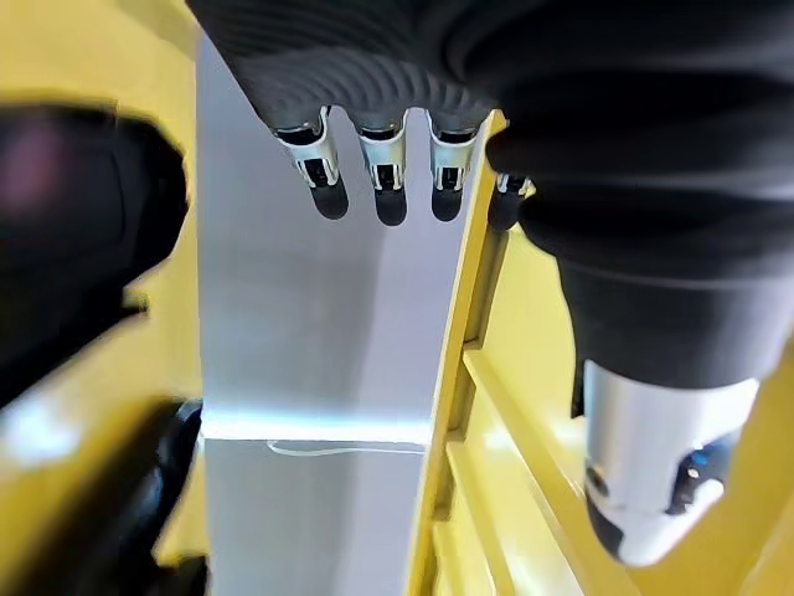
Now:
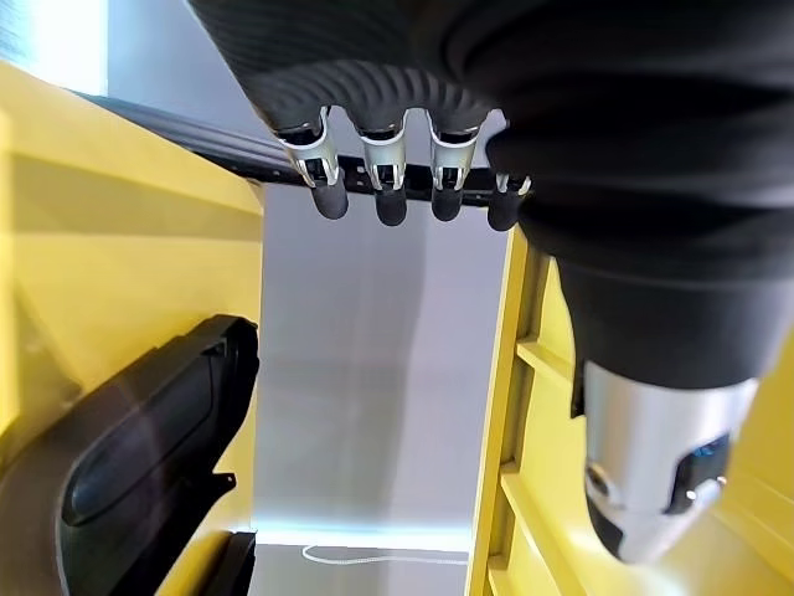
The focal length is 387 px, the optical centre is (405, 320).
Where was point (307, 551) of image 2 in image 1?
[273, 445]
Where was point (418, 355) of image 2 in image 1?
[387, 250]
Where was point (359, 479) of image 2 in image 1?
[324, 376]
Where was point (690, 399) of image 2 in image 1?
on the gripper
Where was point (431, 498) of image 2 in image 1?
[396, 395]
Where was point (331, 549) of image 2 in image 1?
[298, 442]
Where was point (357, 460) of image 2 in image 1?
[323, 357]
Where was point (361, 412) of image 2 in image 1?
[327, 309]
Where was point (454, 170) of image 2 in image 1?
on the gripper
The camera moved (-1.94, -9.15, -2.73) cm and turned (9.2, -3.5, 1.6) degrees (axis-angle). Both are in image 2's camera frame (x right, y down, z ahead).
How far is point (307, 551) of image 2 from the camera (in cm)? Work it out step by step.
Same point in image 1: (273, 445)
Lens distortion: small
Without the rotation = (273, 445) rotated by (-9.2, 3.5, -1.6) degrees = (295, 518)
Shift in y = 518 - 551 = -33 px
Pixels from centre = 518 - 320 = 198 px
Depth = (focal length × move down - pixels from centre × move ahead) / shift = (387 × (-9.15) - 198 × (-2.73)) / (-33) = (-3541.05 - (-540.54)) / (-33) = -3000.51 / (-33) = 90.9 cm
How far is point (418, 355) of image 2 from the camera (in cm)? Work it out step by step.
Same point in image 1: (387, 250)
Lens distortion: small
Without the rotation = (387, 250) rotated by (-9.2, 3.5, -1.6) degrees = (410, 313)
Shift in y = 313 - 355 = -42 px
Pixels from centre = 313 - 320 = -7 px
Depth = (focal length × move down - pixels from centre × move ahead) / shift = (387 × (-9.15) - (-7) × (-2.73)) / (-42) = (-3541.05 - 19.11) / (-42) = -3560.16 / (-42) = 84.8 cm
